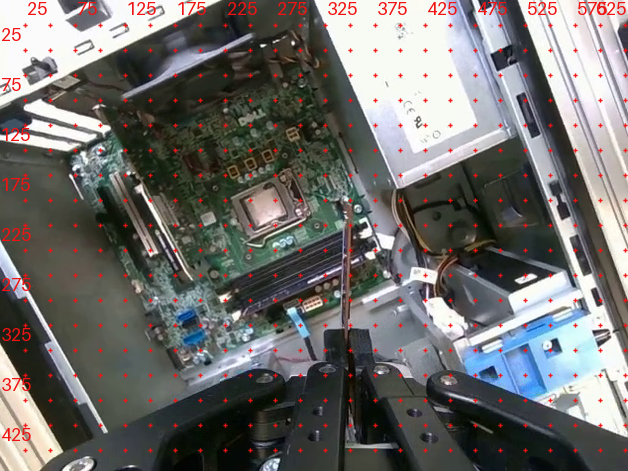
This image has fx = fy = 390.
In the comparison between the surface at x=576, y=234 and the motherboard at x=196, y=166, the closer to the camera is the surface at x=576, y=234.
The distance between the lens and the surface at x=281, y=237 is 38.8 cm.
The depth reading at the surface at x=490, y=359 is 24.3 cm.
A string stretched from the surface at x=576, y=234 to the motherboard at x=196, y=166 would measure 31.7 cm.
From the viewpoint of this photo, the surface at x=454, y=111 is 23.7 cm away.
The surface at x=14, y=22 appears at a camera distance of 37.6 cm.
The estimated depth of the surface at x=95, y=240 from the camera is 37.1 cm.
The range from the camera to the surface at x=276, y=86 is 37.2 cm.
